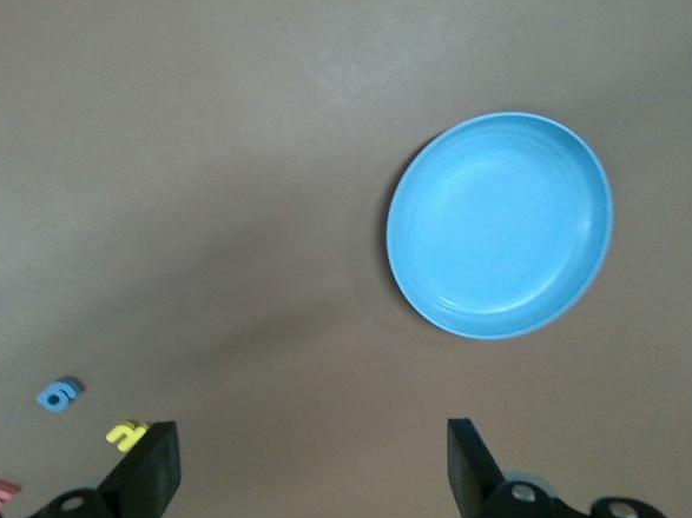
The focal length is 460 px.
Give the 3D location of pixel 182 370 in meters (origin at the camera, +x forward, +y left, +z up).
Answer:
(0.420, 0.152, -0.103)

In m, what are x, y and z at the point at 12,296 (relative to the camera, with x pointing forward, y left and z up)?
(0.390, 0.289, -0.032)

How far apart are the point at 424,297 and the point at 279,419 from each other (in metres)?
0.185

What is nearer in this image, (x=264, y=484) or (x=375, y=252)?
(x=375, y=252)

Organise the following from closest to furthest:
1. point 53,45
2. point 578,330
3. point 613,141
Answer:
point 53,45 → point 613,141 → point 578,330

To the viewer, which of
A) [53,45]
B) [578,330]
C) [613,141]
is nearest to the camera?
[53,45]

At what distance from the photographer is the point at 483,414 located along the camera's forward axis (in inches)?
18.17

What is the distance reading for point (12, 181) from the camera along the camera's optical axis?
366 millimetres

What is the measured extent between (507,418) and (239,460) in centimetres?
27.4

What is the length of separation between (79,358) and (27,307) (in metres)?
0.062

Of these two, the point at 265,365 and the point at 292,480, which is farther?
the point at 292,480

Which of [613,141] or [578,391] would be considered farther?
[578,391]

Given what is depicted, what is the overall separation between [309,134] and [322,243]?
9.3cm

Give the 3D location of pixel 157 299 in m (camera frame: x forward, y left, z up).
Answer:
(0.401, 0.167, -0.036)

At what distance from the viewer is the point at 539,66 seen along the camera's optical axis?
37.8cm

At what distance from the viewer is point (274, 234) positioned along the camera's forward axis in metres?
0.396

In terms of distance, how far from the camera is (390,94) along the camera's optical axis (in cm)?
37.4

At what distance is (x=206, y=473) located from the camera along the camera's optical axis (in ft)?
1.478

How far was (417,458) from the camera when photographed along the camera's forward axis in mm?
468

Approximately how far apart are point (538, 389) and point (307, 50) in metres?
0.386

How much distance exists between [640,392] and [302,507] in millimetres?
372

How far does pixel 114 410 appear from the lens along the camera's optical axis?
0.425 m

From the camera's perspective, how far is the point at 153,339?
410 mm
